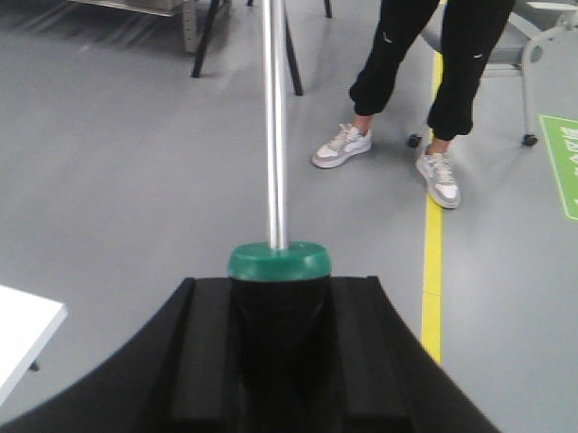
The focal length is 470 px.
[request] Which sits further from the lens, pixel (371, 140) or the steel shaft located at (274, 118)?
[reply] pixel (371, 140)
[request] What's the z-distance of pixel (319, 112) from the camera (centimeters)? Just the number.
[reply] 214
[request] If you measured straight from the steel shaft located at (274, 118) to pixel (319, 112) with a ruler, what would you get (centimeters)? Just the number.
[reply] 208
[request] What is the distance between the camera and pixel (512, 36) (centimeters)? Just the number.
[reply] 182
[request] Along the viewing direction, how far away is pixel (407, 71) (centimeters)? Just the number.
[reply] 248
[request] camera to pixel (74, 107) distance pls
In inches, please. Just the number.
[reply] 81
